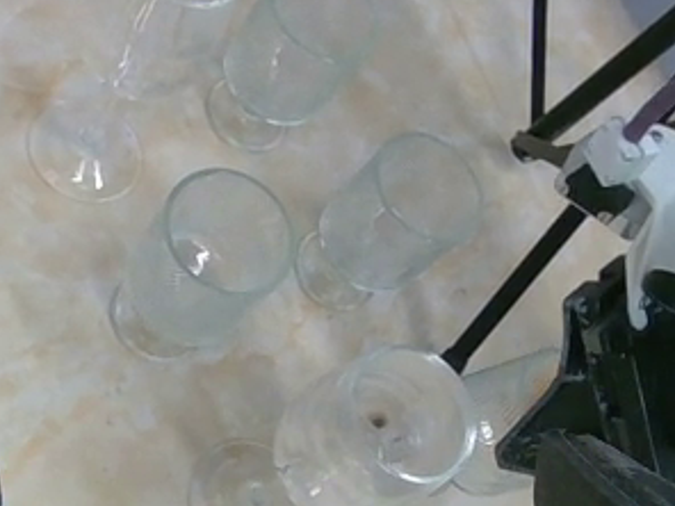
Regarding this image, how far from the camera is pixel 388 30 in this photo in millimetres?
742

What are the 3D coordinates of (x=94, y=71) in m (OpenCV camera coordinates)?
(-0.150, -0.110, 0.608)

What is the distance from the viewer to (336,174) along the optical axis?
662 mm

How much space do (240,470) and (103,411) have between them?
83 mm

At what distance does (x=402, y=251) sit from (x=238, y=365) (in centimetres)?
11.7

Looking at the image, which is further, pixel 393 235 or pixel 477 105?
pixel 477 105

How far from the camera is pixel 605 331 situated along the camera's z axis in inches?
15.43

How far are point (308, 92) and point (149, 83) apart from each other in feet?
0.39

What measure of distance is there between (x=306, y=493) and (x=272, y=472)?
12.6 cm

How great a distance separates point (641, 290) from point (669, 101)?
73mm

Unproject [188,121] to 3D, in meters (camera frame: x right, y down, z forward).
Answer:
(-0.095, -0.081, 0.624)

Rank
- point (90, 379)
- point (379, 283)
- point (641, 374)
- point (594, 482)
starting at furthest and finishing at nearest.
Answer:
point (379, 283), point (90, 379), point (641, 374), point (594, 482)

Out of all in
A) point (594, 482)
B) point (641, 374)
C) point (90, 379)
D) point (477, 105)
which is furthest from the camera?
point (477, 105)

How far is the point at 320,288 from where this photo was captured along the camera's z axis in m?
0.61

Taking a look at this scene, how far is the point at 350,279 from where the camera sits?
1.931ft

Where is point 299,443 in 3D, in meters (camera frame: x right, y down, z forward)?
(-0.017, 0.083, 0.425)

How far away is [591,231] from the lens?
752 millimetres

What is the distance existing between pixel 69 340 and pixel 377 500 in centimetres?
21.4

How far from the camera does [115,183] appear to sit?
582mm

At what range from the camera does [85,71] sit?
1.982 ft

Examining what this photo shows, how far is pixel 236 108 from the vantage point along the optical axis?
0.61 meters

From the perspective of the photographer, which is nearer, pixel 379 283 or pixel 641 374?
pixel 641 374

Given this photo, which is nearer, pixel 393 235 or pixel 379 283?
pixel 393 235
